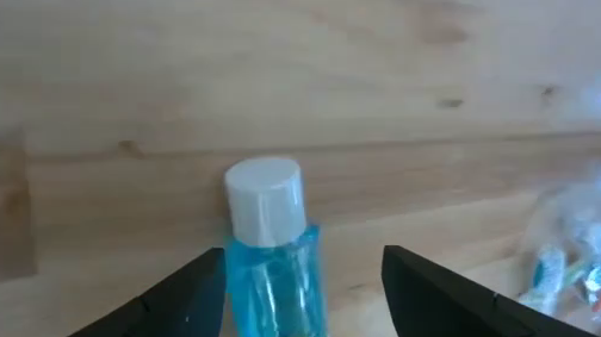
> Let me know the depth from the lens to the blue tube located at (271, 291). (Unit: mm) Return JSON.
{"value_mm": 124}
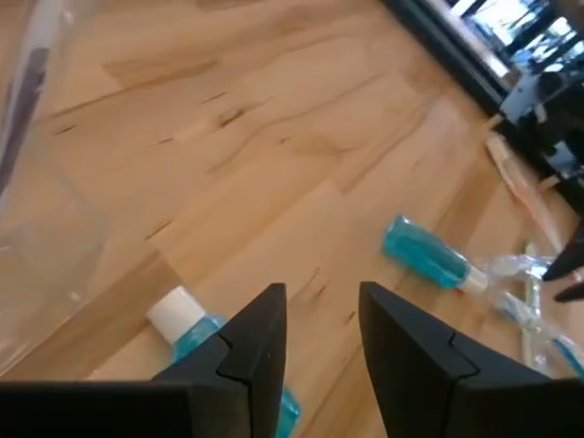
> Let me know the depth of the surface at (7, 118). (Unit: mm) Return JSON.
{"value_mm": 214}
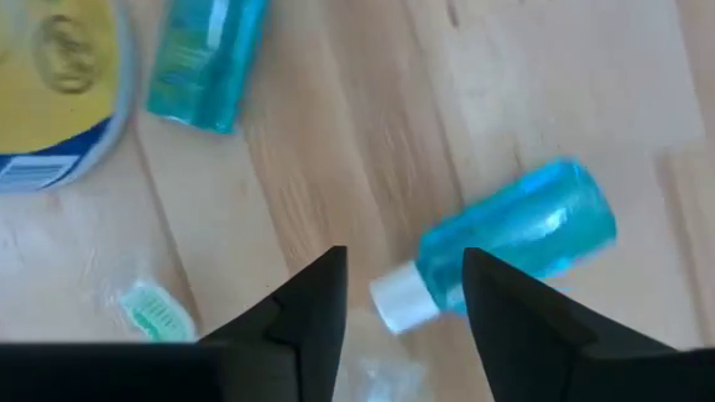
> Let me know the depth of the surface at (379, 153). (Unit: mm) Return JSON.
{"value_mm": 163}
